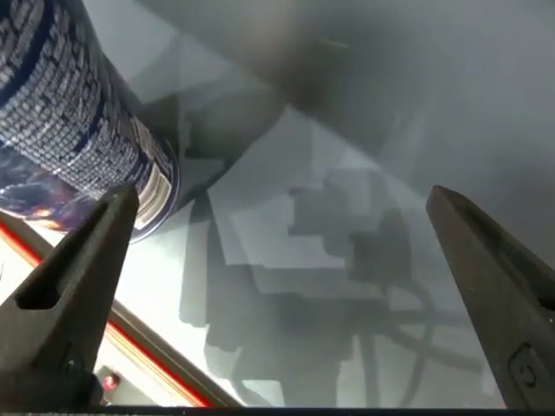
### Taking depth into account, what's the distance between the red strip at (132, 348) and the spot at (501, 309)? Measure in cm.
approx. 16.0 cm

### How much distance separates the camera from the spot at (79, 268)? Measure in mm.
approx. 82 mm

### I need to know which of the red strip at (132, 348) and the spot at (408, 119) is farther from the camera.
the spot at (408, 119)

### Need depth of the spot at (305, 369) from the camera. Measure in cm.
approx. 17.9 cm

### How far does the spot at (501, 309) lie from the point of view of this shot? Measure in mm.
approx. 87 mm

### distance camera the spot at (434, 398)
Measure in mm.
approx. 179 mm

